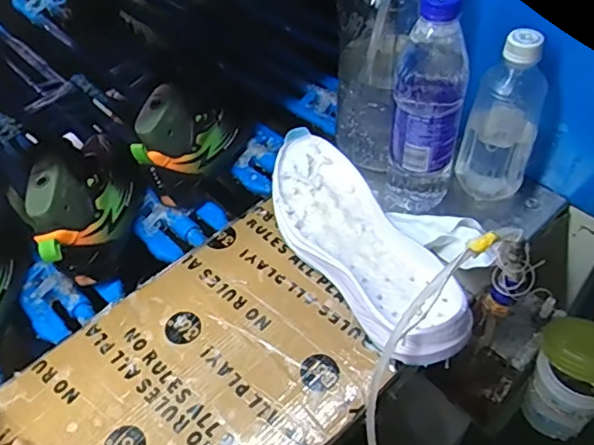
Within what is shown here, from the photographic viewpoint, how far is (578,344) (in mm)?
505

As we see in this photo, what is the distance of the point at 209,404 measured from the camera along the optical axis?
1.519 feet

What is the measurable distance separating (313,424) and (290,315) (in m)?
0.105

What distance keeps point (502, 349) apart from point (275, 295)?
23.4 cm

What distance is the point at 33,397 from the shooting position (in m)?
0.479

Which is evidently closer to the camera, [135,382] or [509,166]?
[135,382]

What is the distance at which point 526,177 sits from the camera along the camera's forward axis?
1.979 feet

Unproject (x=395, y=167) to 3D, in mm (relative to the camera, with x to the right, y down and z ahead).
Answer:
(109, -61, 610)

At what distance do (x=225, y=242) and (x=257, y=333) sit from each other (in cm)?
11.7

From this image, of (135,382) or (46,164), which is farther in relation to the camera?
(46,164)

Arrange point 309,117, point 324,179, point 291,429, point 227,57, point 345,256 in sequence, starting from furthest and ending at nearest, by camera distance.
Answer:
point 227,57
point 309,117
point 324,179
point 345,256
point 291,429

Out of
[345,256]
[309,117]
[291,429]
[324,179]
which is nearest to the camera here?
[291,429]

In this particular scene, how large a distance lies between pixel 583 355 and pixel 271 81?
60.7cm

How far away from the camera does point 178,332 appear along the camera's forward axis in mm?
509

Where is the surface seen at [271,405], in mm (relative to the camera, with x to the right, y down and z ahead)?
(-21, 153, 460)

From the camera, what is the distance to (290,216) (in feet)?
1.830

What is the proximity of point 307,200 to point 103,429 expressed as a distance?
28.6 cm

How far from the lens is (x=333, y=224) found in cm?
55.9

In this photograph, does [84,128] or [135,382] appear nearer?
[135,382]

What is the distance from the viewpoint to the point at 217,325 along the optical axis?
1.679ft

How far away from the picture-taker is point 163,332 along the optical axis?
1.677 feet

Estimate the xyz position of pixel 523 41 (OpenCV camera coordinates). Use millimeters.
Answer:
(196, -157, 475)

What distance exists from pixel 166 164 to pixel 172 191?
3.8cm
